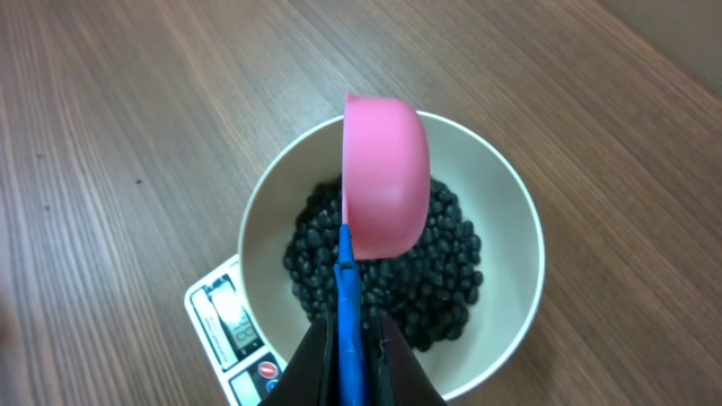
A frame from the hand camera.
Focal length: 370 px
> i need the depth for the surface at (193, 114)
[mm]
367 mm
> what is distance of the surface at (41, 293) to the camera
[mm]
324 mm
> What distance separates the surface at (93, 65) from the camera? [mm]
404 mm
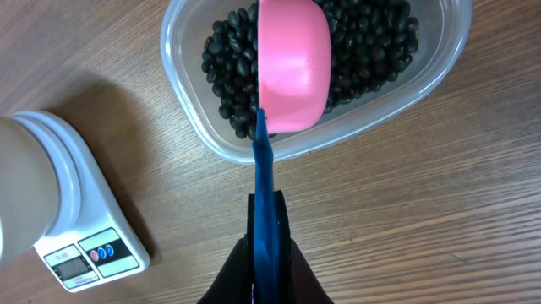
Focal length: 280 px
> i need the depth for the surface at (242, 257)
[mm]
76 mm
> what is distance of the surface at (345, 239) to the camera
[mm]
240 mm
> What distance separates the surface at (388, 86) from the camera? [mm]
171 mm
